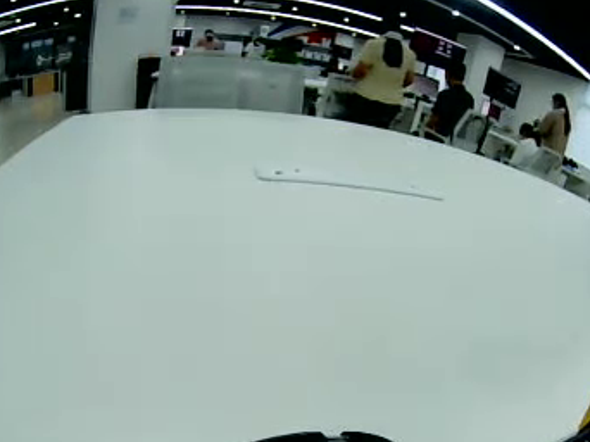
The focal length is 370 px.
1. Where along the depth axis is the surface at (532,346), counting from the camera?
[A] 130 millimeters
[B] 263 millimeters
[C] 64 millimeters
B
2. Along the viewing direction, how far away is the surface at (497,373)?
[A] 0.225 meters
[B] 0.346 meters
A
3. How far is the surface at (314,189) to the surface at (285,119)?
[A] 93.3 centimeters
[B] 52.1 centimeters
B
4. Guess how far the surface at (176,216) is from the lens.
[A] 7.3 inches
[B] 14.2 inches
B
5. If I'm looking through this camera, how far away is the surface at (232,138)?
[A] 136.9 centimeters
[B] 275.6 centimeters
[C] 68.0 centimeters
C
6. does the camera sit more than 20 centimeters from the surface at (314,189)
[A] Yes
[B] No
A
